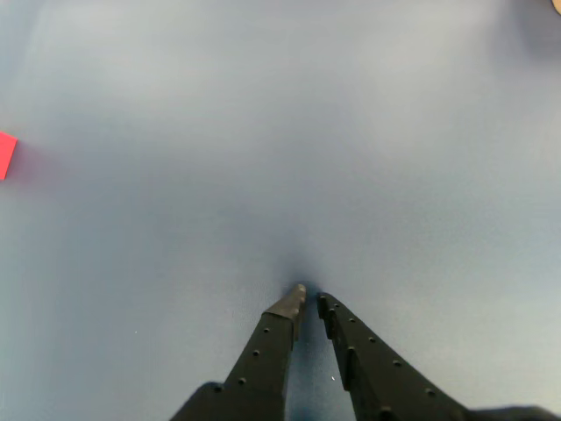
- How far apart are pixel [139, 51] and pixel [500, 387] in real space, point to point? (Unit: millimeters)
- 318 mm
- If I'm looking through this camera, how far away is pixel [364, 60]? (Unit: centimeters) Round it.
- 15 cm
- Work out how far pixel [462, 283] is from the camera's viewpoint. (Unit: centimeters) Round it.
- 12 cm
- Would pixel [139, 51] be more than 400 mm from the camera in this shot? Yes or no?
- No
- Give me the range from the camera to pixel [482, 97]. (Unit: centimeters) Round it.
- 14 cm
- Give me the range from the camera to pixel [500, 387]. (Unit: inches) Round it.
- 5 in
